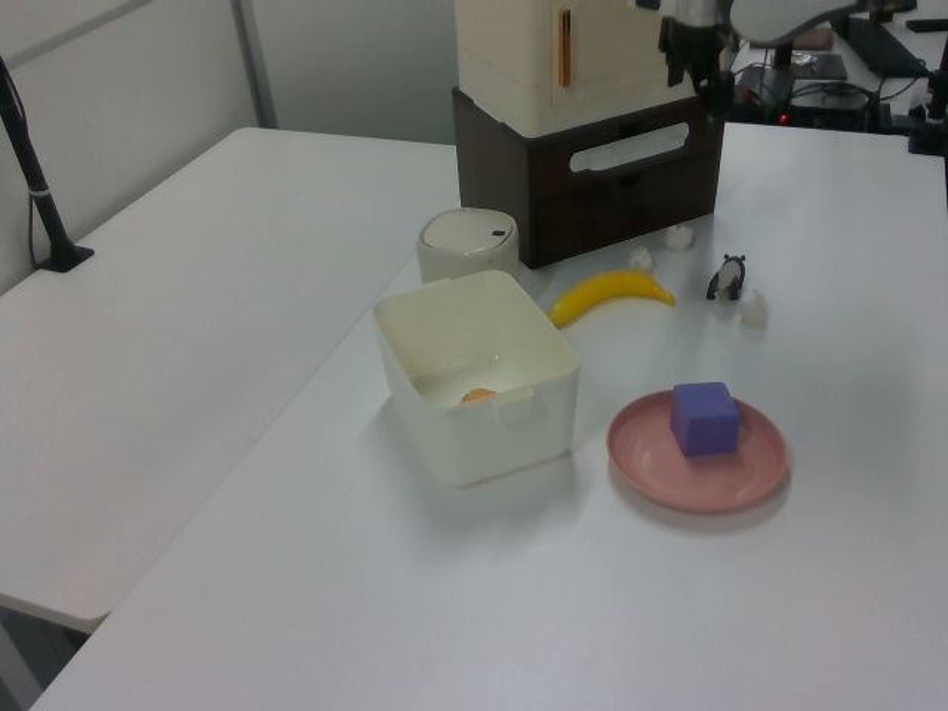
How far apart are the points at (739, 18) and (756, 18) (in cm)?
1.8
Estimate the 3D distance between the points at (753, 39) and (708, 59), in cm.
17.4
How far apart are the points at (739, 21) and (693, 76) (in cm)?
21.9
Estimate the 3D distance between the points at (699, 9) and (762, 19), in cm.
14.3
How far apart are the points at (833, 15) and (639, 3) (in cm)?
25.6
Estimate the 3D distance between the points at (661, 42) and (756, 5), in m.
0.315
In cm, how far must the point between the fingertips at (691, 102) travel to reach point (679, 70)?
4.8
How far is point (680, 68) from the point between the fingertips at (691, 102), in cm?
4.9
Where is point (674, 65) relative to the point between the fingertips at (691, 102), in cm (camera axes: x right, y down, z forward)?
-2.4, -4.8, -0.8
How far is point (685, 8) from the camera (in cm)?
105.7
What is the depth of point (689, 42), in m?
1.104
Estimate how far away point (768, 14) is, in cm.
91.7
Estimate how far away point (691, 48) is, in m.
1.110
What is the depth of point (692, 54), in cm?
111.7
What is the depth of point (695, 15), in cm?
105.9
